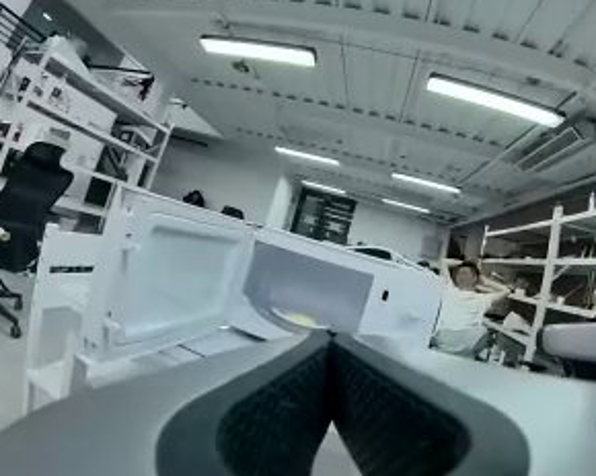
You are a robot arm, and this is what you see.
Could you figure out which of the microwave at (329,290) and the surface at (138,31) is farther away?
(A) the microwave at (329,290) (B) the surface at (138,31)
B
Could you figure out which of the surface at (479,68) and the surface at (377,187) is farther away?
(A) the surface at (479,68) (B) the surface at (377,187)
B
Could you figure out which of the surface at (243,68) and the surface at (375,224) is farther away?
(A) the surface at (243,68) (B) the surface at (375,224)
B
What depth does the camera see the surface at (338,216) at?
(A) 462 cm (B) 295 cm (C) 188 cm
A
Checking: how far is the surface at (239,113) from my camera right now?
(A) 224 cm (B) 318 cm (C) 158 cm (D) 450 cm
D
